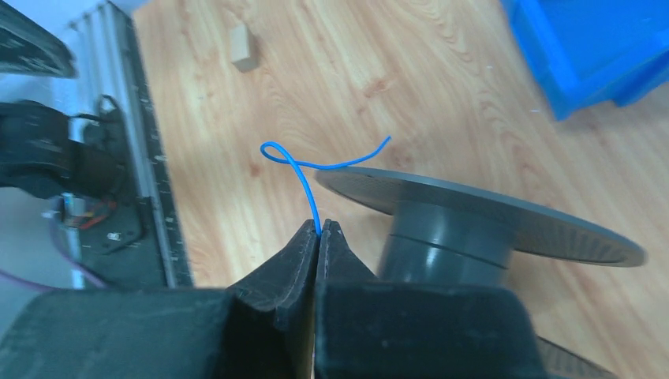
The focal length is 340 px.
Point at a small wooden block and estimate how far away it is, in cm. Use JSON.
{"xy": [242, 41], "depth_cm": 42.0}
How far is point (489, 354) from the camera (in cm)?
2.9
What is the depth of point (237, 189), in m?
0.41
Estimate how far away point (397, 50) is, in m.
0.38
